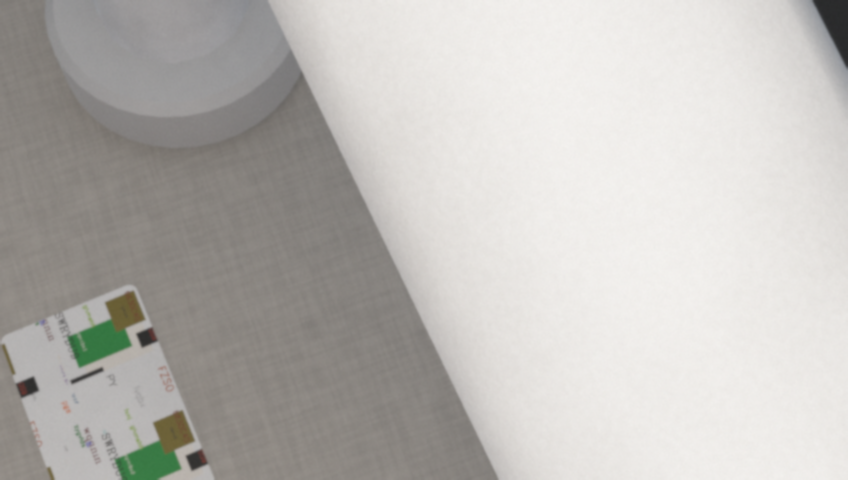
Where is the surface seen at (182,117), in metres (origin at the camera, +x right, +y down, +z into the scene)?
(-0.091, -0.046, 0.587)

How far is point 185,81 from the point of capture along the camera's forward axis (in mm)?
587

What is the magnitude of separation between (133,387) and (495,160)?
0.433 meters

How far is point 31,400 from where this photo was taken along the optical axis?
0.576 meters

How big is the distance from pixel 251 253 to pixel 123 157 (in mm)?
66

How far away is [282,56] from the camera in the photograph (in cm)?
59.5

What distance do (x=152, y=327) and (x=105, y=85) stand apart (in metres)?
0.093

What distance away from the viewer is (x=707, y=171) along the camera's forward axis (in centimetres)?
16.2

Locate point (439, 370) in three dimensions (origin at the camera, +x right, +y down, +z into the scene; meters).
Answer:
(0.006, 0.049, 0.581)

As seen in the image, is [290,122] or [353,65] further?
[290,122]

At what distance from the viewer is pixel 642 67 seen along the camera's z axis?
0.162 m

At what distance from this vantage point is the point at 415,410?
0.575 meters

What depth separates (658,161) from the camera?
0.528 feet

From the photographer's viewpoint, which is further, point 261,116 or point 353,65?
point 261,116

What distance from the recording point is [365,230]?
23.71 inches

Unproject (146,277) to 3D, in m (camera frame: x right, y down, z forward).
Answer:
(-0.106, 0.014, 0.595)

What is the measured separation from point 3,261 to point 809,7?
46.6 centimetres

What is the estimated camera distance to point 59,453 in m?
0.568

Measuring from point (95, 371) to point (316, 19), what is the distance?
42.4 centimetres

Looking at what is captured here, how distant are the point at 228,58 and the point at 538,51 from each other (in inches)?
17.29

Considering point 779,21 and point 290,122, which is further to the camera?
point 290,122
